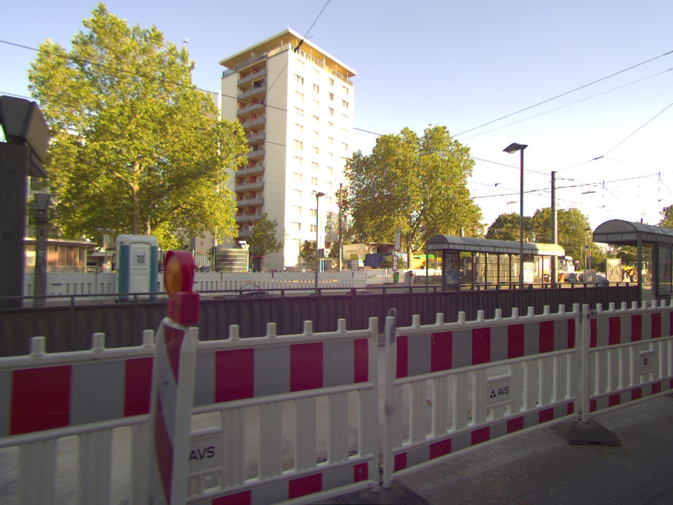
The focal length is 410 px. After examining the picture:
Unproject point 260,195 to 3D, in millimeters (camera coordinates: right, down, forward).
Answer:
(-13269, -9632, 73470)

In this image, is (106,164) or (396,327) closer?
(396,327)

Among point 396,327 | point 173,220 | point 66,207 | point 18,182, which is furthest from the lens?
point 173,220

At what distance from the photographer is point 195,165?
3082cm

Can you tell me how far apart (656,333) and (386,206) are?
1701 inches

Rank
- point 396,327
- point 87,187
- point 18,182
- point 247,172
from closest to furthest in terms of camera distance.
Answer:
1. point 18,182
2. point 396,327
3. point 87,187
4. point 247,172

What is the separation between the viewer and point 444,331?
8387mm

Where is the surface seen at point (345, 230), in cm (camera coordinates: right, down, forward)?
(167, -394, 7644)

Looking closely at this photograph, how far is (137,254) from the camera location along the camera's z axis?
1407 centimetres

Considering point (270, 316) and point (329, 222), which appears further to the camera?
point (329, 222)

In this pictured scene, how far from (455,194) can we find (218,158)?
25009 millimetres

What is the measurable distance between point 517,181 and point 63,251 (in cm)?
3147

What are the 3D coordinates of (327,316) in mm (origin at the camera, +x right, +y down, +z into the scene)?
(-158, 1080, 7248)

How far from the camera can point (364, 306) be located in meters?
7.76

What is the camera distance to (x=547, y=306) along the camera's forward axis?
11162 mm

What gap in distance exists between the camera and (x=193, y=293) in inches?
655

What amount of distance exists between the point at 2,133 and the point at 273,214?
66.9 m

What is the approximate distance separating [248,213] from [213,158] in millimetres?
44945

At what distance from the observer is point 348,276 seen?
20729 mm

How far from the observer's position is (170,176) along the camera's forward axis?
33874 mm

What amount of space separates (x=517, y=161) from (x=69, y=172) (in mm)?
29209

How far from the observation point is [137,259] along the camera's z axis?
1414 cm

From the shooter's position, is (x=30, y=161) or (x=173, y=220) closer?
(x=30, y=161)
